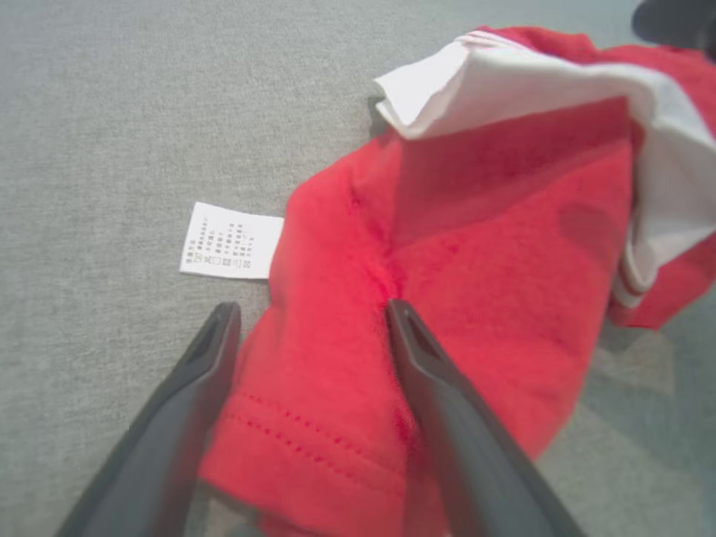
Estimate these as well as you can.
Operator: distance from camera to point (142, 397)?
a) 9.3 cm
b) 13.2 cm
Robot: a
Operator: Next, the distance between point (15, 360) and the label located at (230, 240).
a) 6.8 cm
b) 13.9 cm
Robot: a
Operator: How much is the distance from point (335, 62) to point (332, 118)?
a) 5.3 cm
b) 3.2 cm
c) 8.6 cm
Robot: a
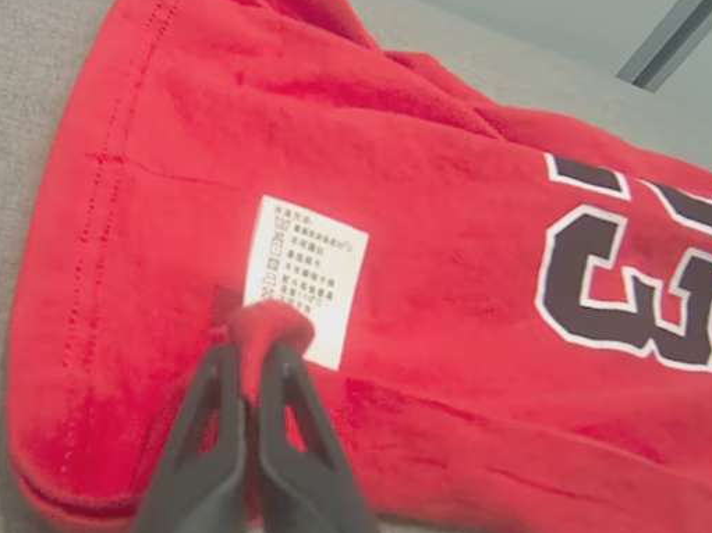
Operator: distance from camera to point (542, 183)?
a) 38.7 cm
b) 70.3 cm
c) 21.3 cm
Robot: c
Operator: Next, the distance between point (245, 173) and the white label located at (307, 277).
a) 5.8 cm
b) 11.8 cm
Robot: a
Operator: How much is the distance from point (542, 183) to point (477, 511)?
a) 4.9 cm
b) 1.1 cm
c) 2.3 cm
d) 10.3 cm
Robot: d
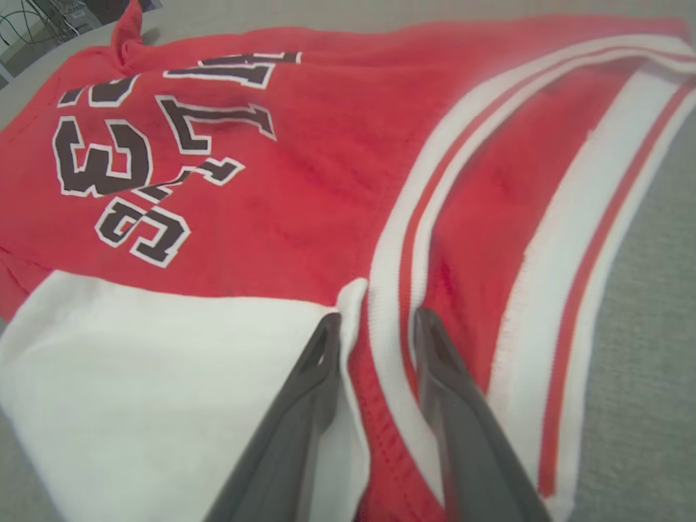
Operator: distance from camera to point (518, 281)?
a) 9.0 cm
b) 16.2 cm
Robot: a
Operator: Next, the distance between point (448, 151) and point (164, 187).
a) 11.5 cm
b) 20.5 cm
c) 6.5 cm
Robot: a
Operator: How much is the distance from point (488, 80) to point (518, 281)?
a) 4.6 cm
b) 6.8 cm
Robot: b
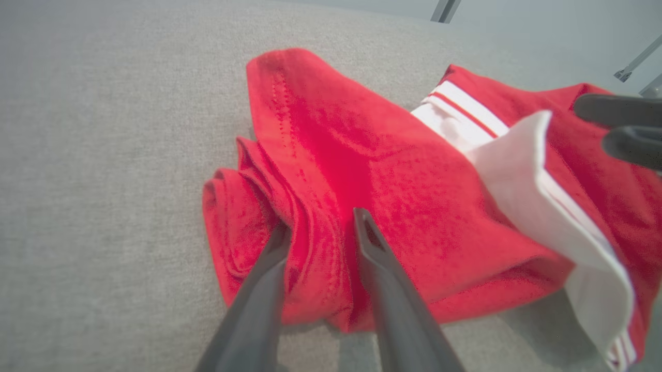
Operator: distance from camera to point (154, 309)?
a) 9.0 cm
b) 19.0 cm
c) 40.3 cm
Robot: a
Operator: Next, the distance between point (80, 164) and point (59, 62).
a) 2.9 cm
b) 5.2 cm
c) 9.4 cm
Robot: c
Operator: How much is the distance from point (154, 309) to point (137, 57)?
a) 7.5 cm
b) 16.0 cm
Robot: b
